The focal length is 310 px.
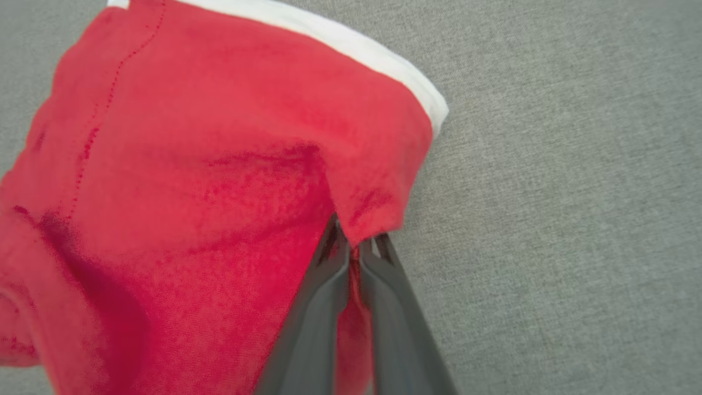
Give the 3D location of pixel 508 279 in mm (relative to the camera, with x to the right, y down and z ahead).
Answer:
(69, 36, 137)

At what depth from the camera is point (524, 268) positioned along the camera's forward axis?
0.14 meters

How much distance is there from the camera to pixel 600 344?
13.0cm

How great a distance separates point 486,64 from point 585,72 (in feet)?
0.15

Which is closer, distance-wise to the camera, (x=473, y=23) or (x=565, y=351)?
(x=565, y=351)

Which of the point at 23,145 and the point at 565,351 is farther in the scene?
the point at 23,145

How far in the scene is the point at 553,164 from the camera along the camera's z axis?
0.470 feet

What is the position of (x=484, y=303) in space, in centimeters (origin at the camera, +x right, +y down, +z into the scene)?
(5.8, 4.6, 13.6)

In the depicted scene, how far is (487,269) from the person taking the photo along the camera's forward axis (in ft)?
0.45

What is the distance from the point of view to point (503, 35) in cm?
15.7

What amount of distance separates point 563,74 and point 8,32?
353mm

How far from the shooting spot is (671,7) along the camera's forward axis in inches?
6.04

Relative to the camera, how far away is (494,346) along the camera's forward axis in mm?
133

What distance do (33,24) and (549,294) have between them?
34.9cm

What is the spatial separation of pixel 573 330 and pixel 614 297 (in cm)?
2.3

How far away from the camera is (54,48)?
18.4cm

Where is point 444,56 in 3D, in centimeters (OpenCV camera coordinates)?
(4.7, -7.2, 15.7)

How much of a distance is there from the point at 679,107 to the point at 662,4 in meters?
0.06

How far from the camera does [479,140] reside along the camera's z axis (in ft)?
0.48

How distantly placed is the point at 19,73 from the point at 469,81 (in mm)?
277
